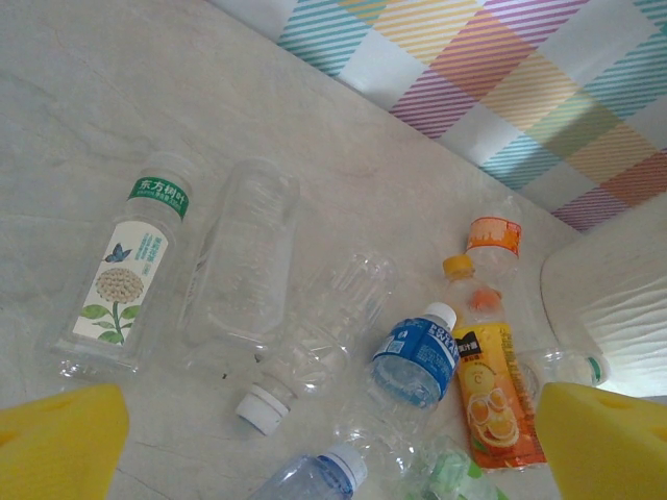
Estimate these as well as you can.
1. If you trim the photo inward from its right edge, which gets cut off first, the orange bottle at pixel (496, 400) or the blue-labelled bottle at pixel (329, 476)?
the orange bottle
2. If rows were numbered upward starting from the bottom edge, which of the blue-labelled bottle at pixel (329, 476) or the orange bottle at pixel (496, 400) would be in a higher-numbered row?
the orange bottle
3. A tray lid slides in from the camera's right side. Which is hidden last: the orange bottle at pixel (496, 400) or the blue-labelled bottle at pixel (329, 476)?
the blue-labelled bottle
